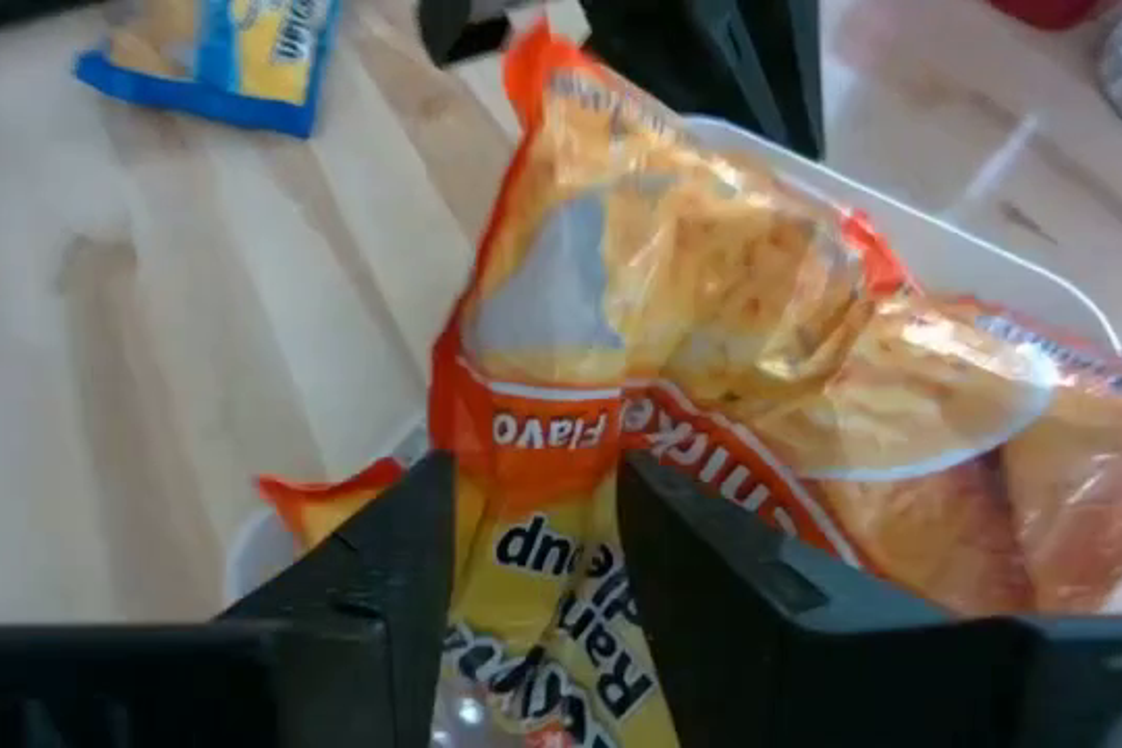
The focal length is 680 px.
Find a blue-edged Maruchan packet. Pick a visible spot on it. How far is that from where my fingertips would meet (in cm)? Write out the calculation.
Where the fingertips would meet: pixel (553, 486), depth ≈ 10.9 cm
Blue-edged Maruchan packet: pixel (212, 59), depth ≈ 32.0 cm
Forward = object depth - fingertip depth = 32.0 - 10.9 = 21.1 cm
Right of the fingertips ≈ -14.1 cm
Down from the fingertips ≈ -16.7 cm
Straight-line distance = sqrt(forward^2 + right^2 + down^2) = sqrt(21.1^2 + (-14.1)^2 + (-16.7)^2) = 30.4 cm
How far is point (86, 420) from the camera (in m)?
0.254
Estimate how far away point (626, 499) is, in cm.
10.4
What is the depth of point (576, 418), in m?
0.103
